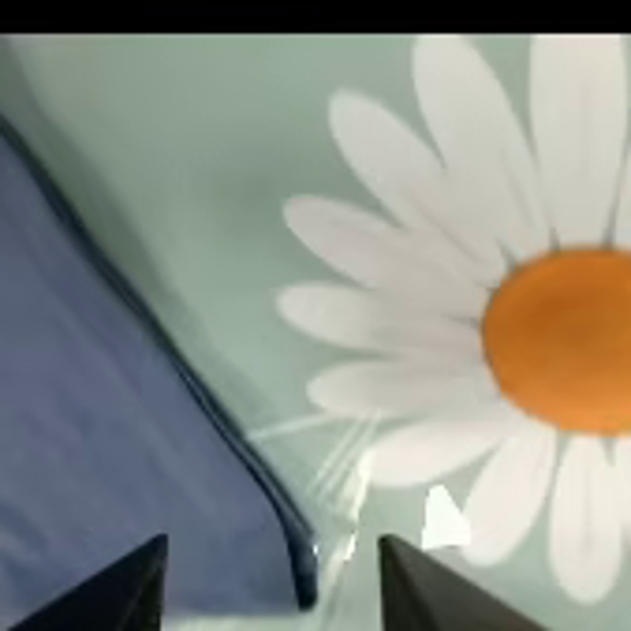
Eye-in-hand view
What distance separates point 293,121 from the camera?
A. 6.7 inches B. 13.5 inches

A

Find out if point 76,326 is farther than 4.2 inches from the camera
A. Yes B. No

A

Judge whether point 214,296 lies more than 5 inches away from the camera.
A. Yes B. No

A

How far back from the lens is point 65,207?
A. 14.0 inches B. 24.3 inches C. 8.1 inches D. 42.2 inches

C

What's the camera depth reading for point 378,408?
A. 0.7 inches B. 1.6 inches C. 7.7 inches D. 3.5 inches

C

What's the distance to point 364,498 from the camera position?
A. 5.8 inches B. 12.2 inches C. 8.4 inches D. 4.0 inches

C

